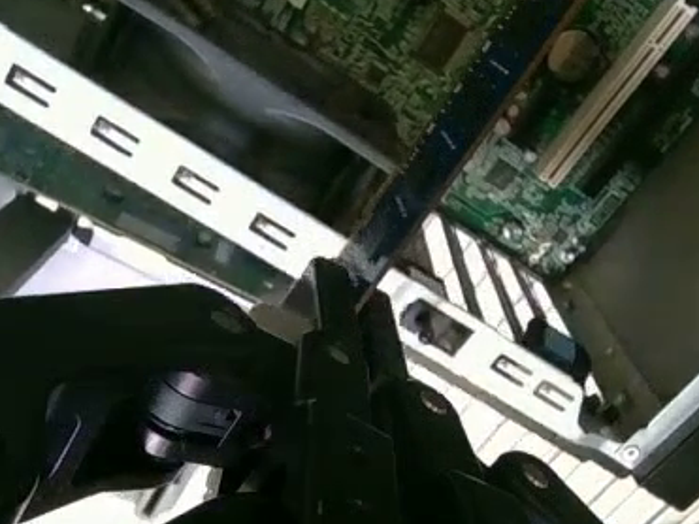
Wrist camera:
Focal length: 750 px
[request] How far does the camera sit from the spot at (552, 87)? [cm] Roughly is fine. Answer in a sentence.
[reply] I'd estimate 33 centimeters.
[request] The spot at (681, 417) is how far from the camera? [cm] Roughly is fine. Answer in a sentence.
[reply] The camera is 22 centimeters from the spot at (681, 417).
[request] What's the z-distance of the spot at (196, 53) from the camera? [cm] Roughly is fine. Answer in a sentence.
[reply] The camera is 19 centimeters from the spot at (196, 53).
